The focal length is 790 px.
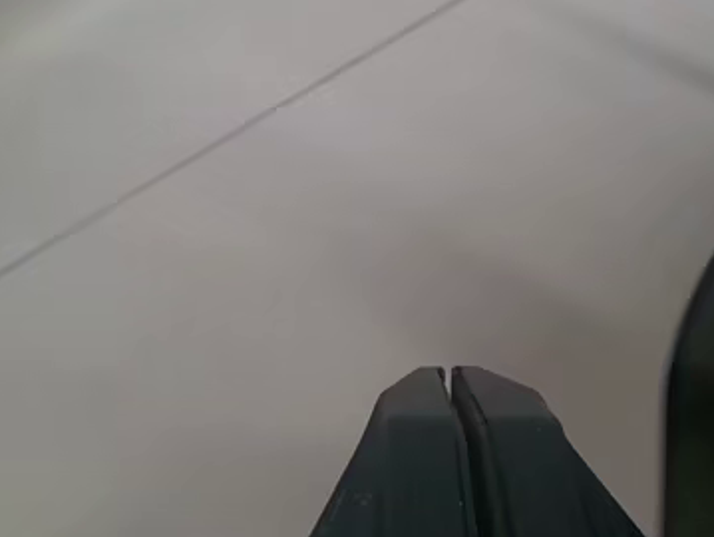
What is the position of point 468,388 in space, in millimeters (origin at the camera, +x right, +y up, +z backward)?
(12, -13, -82)

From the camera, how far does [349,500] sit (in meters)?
0.068

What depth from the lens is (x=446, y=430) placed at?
74 millimetres

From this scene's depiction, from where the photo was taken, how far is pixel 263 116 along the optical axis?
9.17 inches

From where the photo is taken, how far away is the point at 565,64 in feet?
0.834

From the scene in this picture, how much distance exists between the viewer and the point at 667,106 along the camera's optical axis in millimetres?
237

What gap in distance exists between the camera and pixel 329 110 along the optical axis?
0.234 meters

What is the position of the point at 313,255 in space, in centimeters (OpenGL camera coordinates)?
(-1.1, 0.3, -19.2)

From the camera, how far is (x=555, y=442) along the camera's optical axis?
0.237 feet

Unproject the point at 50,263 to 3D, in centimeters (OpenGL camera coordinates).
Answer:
(-7.3, 0.1, -19.0)

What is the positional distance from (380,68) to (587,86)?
0.210ft

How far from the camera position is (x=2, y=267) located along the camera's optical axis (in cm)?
18.8

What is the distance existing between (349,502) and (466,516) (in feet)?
0.034

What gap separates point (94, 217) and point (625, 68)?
16.8 cm

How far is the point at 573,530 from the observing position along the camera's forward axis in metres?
0.063
